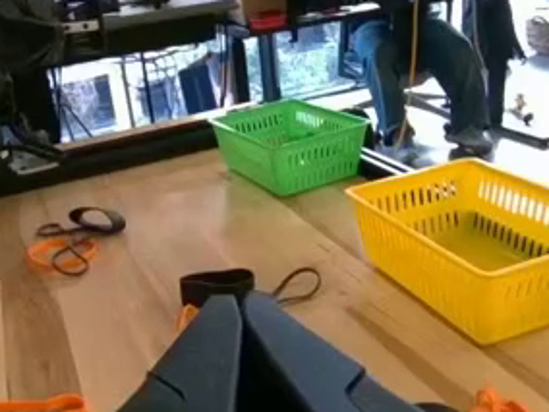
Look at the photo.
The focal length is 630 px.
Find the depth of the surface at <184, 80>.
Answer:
About 3078 mm
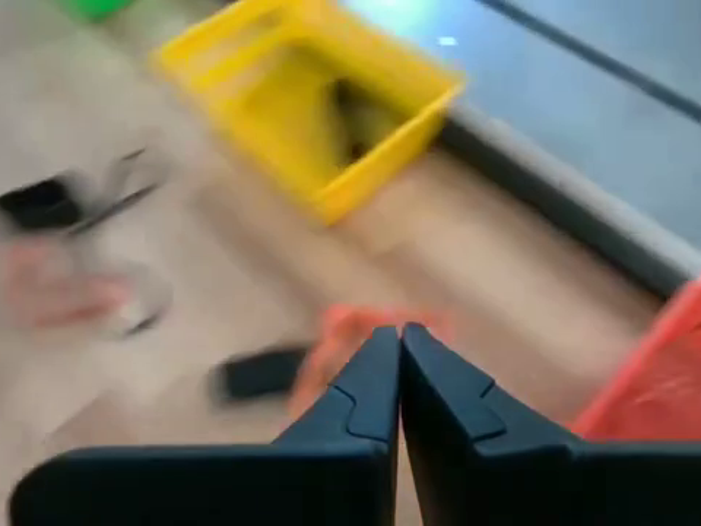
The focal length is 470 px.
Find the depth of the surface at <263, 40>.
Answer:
About 324 mm
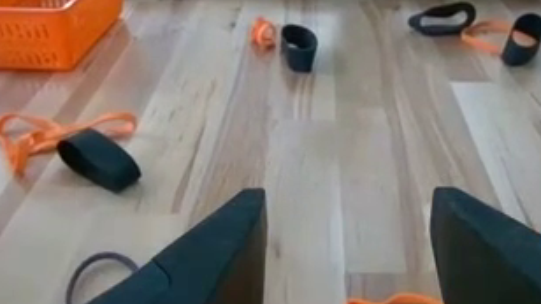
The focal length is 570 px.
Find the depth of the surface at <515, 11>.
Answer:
About 533 mm
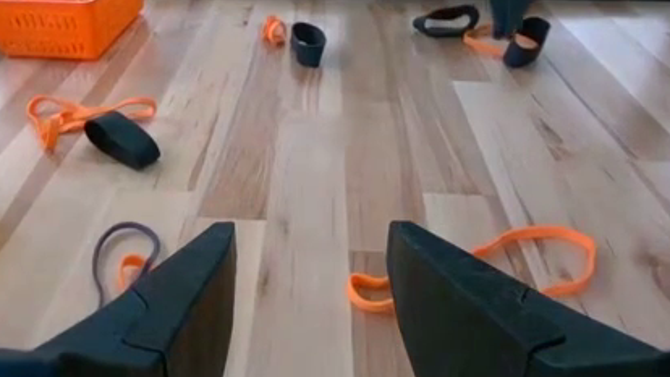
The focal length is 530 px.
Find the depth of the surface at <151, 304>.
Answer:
About 67 mm
